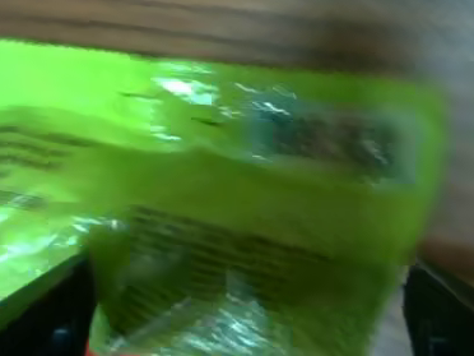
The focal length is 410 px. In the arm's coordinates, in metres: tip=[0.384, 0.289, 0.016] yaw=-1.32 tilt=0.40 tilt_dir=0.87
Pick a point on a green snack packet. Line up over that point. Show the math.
Green snack packet: pixel (236, 178)
Spot straight below the gripper: (260, 253)
Offset right in the picture ≈ -0.006 m
Offset up in the picture ≈ 0.019 m
Picture right, in the arm's axes = (cos(yaw), sin(yaw)) = (cos(-1.32), sin(-1.32)) = (0.248, -0.969)
Picture up, in the arm's axes = (-sin(yaw), cos(yaw)) = (0.969, 0.248)
Move = offset right × picture right + offset up × picture up = -0.006 × (0.248, -0.969) + 0.019 × (0.969, 0.248) = (0.017, 0.011) m
Goal = tip + move = (0.384, 0.289) + (0.017, 0.011) = (0.401, 0.300) m
Distance to move = √(0.017² + 0.011²) = 0.02025 m
Lined up before the move (within 0.02 m)? 0.02025 ≥ 0.02, so no
